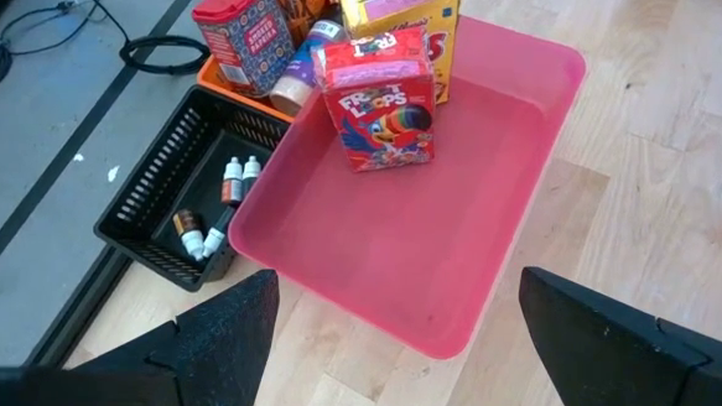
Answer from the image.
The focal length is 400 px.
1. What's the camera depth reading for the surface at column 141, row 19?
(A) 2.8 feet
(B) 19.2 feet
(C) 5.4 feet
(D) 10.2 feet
C
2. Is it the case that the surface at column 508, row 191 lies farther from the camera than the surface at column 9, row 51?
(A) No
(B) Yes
A
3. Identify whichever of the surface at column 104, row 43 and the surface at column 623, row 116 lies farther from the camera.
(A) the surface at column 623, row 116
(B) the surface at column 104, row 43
B
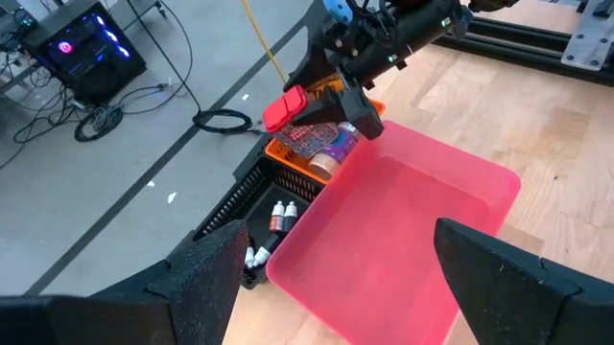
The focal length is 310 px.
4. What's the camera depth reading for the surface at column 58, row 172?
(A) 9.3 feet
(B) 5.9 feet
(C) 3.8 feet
B
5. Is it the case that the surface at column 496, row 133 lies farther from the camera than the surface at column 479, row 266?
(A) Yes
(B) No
A
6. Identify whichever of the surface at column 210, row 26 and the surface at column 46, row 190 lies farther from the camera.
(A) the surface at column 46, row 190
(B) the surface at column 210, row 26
B
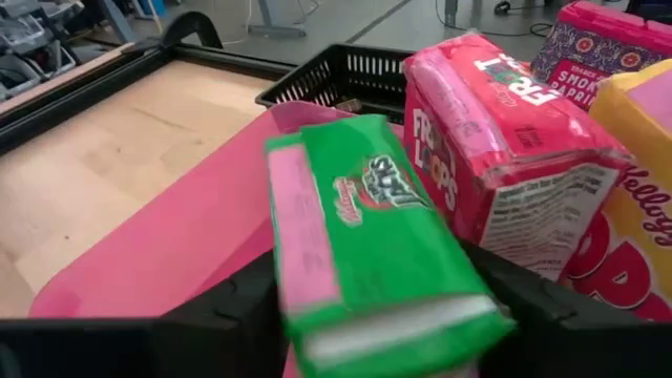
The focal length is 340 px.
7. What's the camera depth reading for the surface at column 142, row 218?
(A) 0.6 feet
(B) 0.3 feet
A
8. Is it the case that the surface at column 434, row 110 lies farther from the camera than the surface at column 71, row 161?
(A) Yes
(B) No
B
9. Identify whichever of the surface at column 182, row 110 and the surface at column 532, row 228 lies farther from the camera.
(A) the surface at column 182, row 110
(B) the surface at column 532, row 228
A
